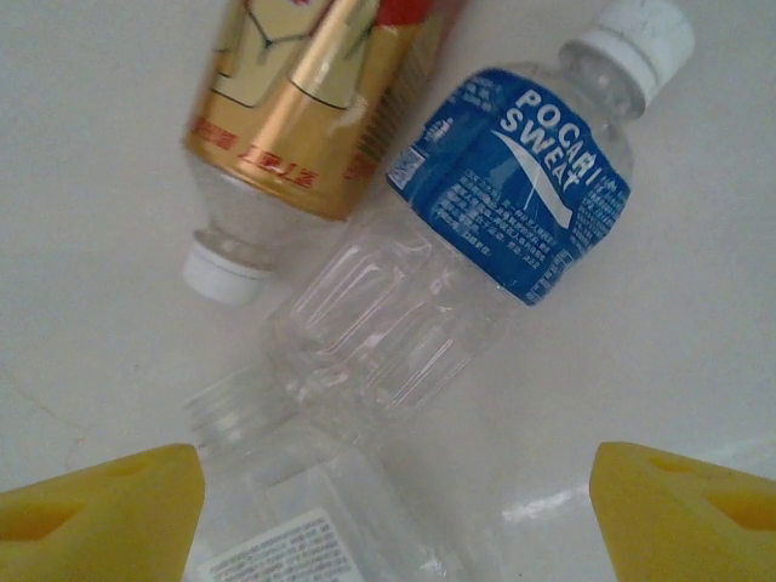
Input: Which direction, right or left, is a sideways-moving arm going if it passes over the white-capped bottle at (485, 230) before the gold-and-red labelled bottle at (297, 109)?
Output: left
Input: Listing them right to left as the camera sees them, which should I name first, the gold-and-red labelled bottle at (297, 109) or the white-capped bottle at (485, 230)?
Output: the white-capped bottle
